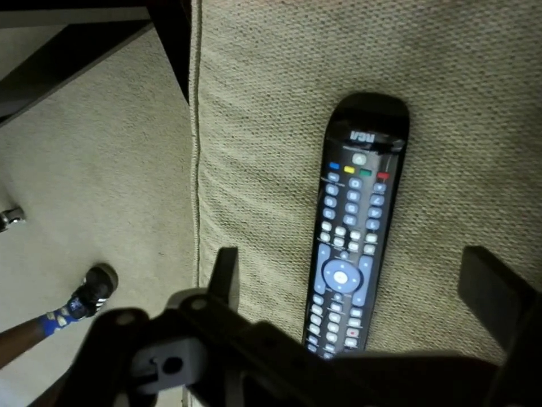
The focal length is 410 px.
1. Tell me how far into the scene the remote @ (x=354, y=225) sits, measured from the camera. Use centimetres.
24 cm
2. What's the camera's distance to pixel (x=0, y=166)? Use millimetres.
1159 mm
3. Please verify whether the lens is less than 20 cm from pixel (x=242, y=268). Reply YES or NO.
NO
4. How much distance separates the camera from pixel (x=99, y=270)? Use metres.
1.13 m
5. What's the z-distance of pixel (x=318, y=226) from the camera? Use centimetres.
26 cm
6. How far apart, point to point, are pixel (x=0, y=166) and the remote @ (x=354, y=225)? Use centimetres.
122 cm
